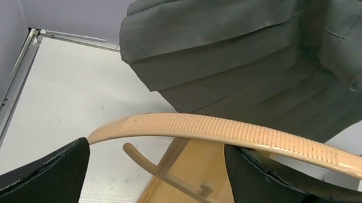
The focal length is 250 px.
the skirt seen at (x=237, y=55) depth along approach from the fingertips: 9 inches.
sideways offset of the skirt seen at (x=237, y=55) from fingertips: Right by 4 inches.
